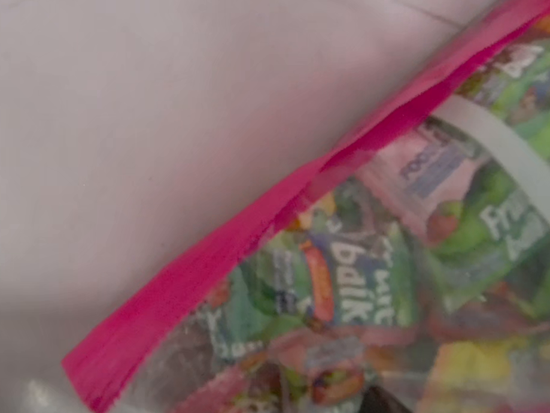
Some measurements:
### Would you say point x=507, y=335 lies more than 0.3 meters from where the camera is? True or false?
false

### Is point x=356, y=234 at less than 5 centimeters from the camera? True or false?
false

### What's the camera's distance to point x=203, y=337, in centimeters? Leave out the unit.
10.2

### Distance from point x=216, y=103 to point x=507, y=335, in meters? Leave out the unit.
0.095

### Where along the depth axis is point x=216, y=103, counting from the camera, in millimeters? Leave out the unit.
111

